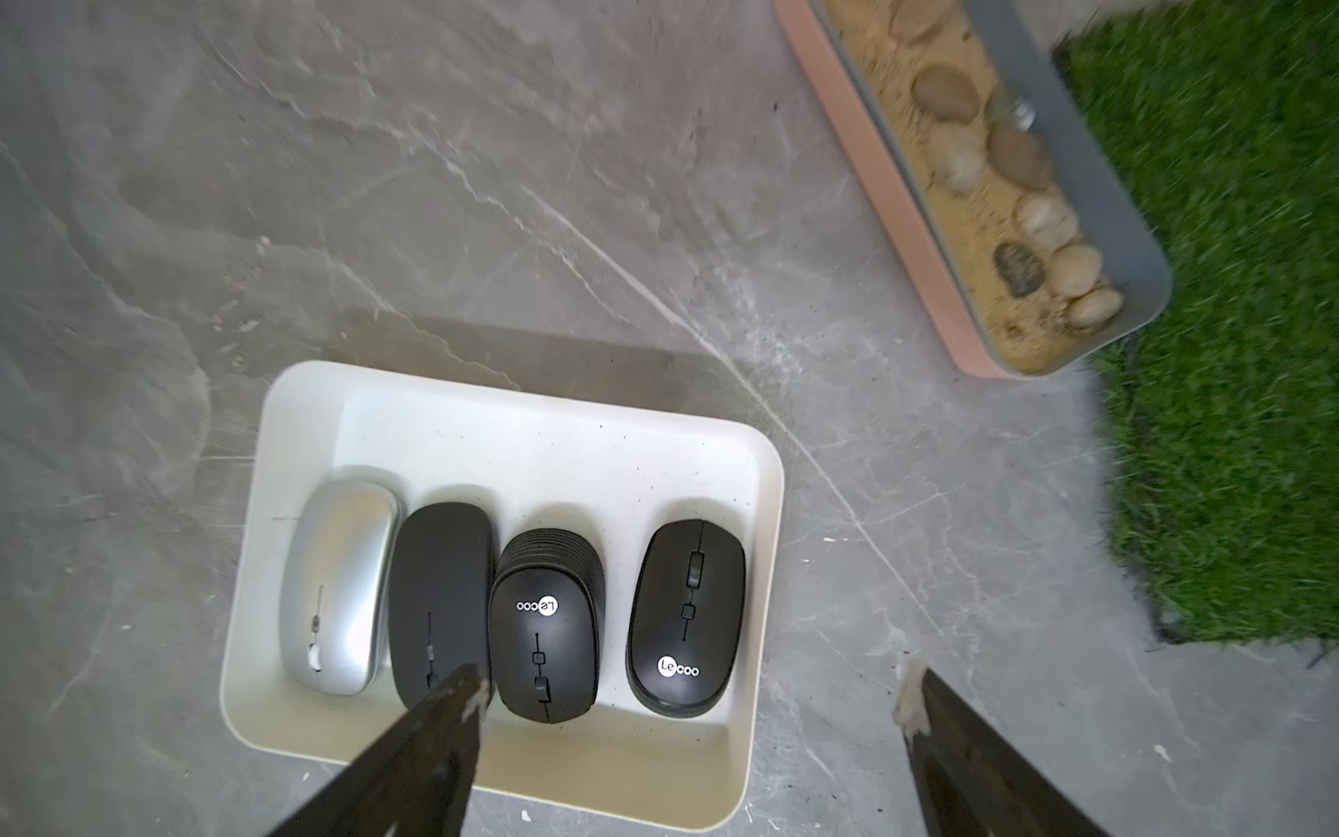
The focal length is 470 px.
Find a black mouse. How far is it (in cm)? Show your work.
Location: (685, 623)
Edge pixels: (632, 609), (741, 627)
Size in pixels = √((741 - 632)² + (627 - 609)²) = 110 px
Physical size ≈ 5.7 cm
Depth = focal length · physical size / size in pixels = 470 · 5.7 / 110 = 24.4 cm
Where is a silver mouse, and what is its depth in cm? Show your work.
Location: (351, 513)
Edge pixels: (322, 691), (349, 480)
Size in pixels = √((349 - 322)² + (691 - 480)²) = 213 px
Physical size ≈ 11.5 cm
Depth = focal length · physical size / size in pixels = 470 · 11.5 / 213 = 25.4 cm
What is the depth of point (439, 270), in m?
0.283
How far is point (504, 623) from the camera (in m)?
0.245
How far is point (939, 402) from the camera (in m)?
0.268
